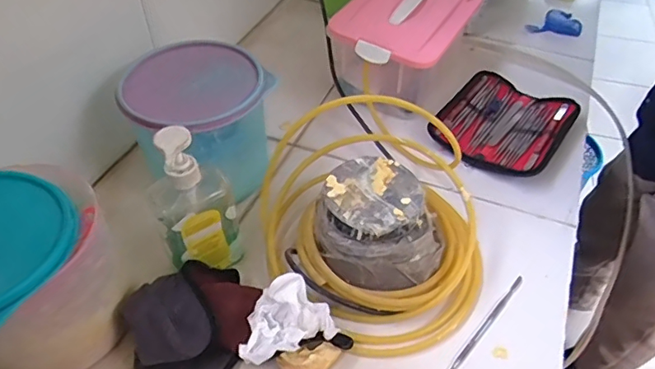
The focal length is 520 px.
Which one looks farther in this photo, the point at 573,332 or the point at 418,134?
the point at 573,332

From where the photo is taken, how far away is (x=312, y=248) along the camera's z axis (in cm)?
57.4

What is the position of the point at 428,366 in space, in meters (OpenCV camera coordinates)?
(0.102, 0.183, 0.526)

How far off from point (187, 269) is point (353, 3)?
1.445 ft

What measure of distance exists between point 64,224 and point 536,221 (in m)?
0.530

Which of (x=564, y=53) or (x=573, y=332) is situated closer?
(x=564, y=53)

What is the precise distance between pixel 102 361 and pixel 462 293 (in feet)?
1.252

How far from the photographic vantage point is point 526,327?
1.836ft

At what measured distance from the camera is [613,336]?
1067mm

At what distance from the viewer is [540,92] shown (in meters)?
0.896

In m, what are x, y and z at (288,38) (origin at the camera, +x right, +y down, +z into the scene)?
(-0.075, -0.286, 1.009)

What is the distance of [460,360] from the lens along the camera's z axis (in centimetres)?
53.1

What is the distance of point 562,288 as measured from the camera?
59.0cm

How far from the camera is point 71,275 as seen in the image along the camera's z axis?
446 mm

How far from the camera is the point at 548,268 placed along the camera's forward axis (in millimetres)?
602

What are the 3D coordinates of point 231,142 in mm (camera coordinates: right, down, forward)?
(-118, -53, 644)

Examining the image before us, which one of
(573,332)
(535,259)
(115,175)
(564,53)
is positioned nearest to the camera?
(535,259)

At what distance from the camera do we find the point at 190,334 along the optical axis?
519 mm

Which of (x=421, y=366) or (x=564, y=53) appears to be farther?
(x=564, y=53)

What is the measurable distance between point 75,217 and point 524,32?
0.818 m

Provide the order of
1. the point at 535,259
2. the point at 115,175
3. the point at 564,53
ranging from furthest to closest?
the point at 564,53
the point at 115,175
the point at 535,259

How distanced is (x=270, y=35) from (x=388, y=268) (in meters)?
0.636

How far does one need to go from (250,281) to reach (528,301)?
31.6 centimetres
